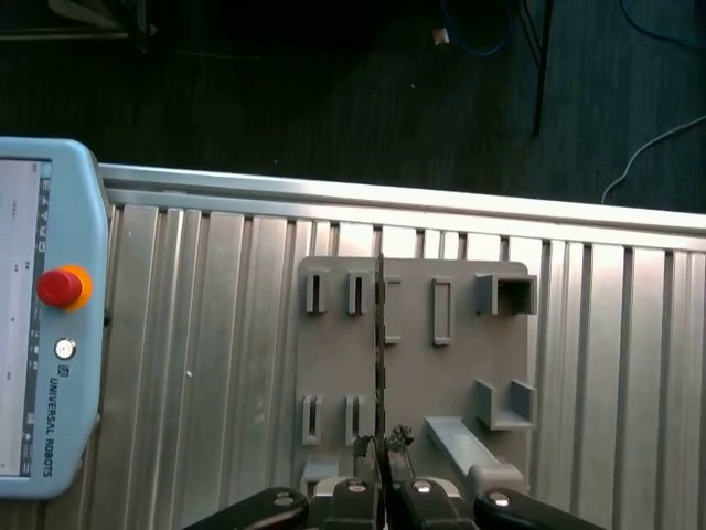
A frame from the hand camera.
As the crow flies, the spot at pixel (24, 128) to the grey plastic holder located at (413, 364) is 1331 mm.
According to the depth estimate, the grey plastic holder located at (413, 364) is 389 mm from the camera.
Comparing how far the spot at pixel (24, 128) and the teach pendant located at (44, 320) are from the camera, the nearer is the teach pendant located at (44, 320).
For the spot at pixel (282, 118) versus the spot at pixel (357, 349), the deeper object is the spot at pixel (282, 118).
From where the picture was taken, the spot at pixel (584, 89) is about 1259 mm away.
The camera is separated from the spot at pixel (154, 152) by 1191 mm.
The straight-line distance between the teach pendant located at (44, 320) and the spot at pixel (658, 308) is 538 mm.
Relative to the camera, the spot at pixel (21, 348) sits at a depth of 354 mm.
